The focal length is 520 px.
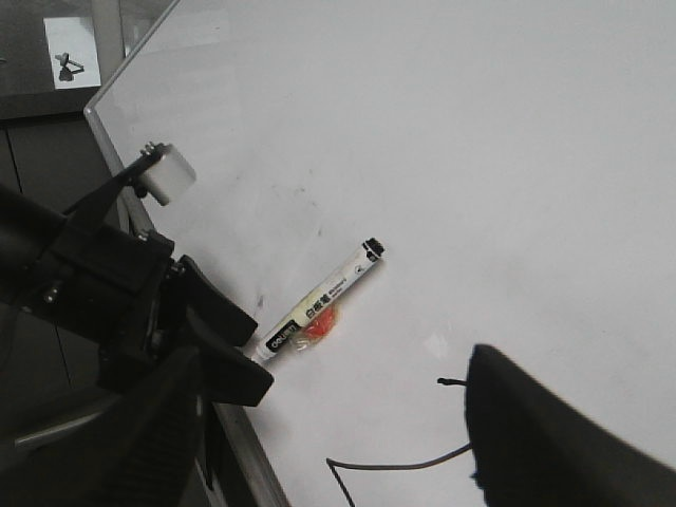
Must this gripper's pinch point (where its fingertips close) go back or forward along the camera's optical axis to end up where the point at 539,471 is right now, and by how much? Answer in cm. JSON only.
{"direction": "back", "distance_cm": 3.8}

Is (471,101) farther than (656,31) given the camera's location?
Yes

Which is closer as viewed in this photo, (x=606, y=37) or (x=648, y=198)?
(x=648, y=198)

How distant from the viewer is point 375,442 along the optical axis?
0.318 m

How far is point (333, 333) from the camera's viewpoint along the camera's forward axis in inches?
14.45

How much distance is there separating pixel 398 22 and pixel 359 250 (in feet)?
0.724

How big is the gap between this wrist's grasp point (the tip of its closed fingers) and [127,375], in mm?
161

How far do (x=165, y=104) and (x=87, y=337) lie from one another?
440 millimetres

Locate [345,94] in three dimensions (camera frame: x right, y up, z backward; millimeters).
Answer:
(3, 130, -455)

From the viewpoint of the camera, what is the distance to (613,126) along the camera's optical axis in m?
0.301

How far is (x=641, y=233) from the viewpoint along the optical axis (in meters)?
0.273

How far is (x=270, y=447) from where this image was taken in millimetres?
358

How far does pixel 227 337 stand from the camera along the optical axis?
0.357 m

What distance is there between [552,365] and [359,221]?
0.568ft

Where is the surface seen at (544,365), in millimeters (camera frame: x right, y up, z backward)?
(108, -66, -279)

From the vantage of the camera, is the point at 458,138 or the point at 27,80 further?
the point at 27,80

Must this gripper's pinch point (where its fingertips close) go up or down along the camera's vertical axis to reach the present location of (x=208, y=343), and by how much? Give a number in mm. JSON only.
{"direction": "down", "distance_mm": 21}

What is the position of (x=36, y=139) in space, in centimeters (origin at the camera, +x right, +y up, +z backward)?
(-51.1, 17.2, -87.2)

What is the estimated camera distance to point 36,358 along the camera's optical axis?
3.703 ft

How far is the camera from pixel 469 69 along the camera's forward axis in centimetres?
38.2

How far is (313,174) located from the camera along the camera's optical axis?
0.443 m

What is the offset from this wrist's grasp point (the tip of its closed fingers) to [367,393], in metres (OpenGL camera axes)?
(0.015, -0.065, -0.216)

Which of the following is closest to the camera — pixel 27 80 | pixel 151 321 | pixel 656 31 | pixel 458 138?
pixel 151 321

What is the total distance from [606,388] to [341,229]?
0.210 metres

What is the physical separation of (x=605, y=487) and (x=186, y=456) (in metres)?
0.070

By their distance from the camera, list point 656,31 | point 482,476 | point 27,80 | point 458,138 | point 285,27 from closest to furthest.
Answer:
1. point 482,476
2. point 656,31
3. point 458,138
4. point 285,27
5. point 27,80

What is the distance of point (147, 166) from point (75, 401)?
47.24 inches
